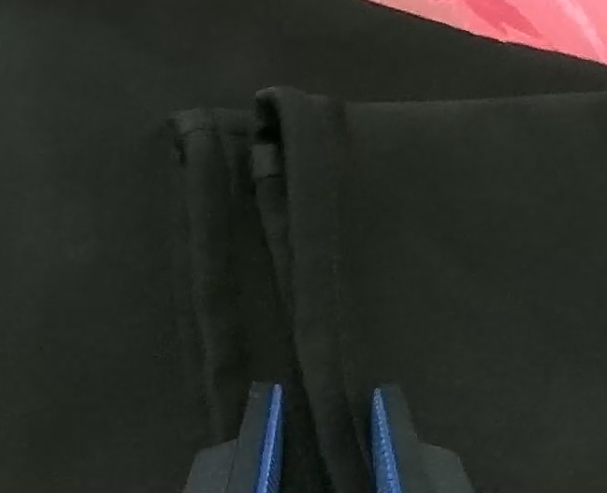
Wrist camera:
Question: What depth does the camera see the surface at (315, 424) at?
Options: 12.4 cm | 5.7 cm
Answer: 12.4 cm

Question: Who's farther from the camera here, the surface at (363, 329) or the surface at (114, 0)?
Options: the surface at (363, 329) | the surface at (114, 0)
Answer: the surface at (114, 0)

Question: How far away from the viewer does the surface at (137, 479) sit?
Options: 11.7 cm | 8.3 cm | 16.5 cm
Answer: 11.7 cm

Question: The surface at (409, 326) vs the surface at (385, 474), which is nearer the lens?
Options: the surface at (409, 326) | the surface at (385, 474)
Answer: the surface at (385, 474)

